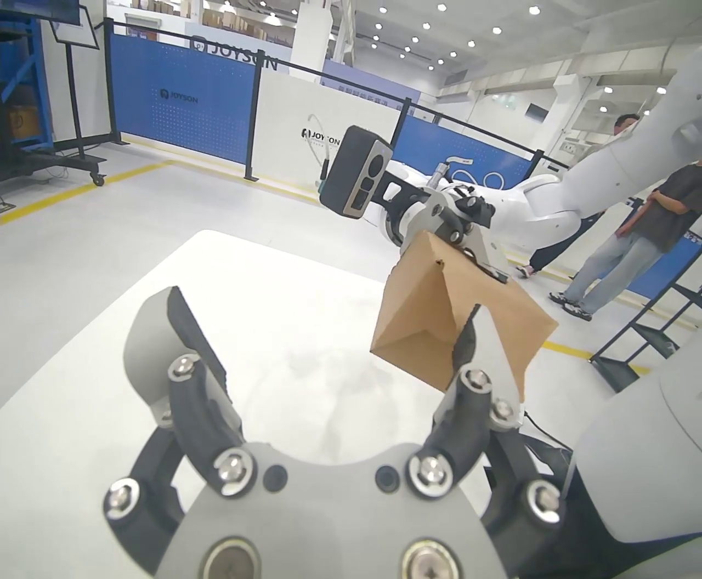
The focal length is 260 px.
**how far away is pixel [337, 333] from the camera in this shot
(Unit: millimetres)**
about 503mm

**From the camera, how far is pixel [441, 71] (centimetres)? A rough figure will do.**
about 486cm

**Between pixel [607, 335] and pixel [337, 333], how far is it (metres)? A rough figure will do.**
about 3.12m

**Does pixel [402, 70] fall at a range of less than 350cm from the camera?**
no

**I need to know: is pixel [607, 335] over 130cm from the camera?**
yes

